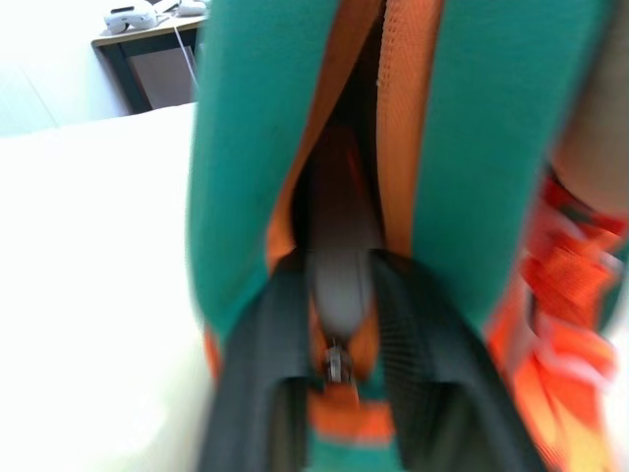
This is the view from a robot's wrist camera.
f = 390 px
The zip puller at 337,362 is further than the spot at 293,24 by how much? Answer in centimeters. 2.9
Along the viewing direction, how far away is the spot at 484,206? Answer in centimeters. 7.8
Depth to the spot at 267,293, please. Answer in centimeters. 7.3
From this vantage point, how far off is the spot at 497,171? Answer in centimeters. 7.3
